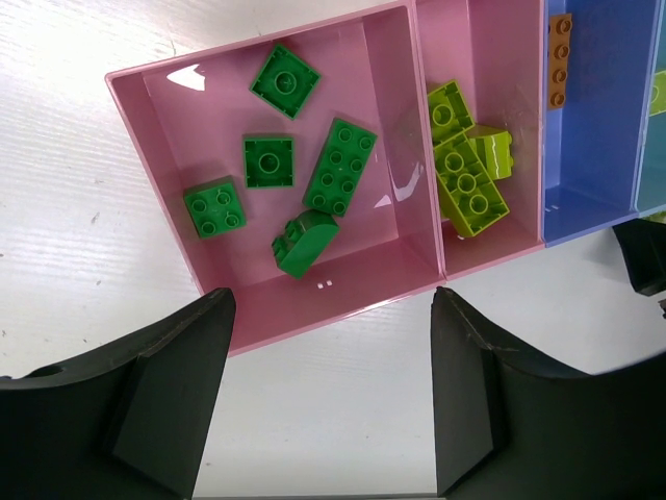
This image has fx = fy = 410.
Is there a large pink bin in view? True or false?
True.

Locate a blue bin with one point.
588,146

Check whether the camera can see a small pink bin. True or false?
True.

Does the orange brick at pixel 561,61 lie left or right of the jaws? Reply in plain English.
To center on the orange brick at pixel 561,61, the arm must translate right.

